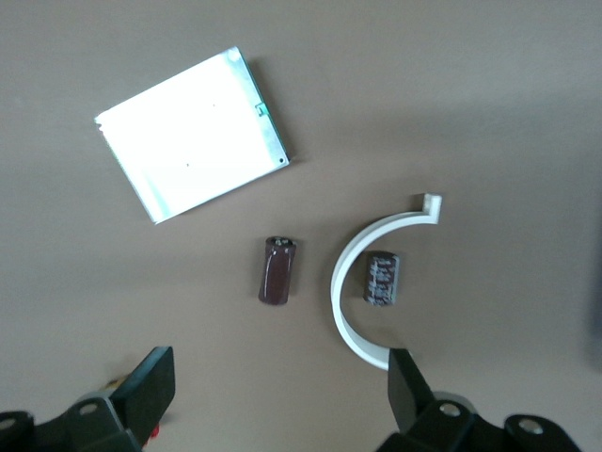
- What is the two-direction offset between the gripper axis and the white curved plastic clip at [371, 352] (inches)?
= 3.1 to the right and 3.2 down
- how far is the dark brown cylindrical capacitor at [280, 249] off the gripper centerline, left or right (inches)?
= 0.5 to the left
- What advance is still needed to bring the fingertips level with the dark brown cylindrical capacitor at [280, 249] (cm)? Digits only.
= 17.9
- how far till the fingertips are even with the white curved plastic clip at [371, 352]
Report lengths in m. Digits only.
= 0.205
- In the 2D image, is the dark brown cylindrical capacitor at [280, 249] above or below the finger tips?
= above
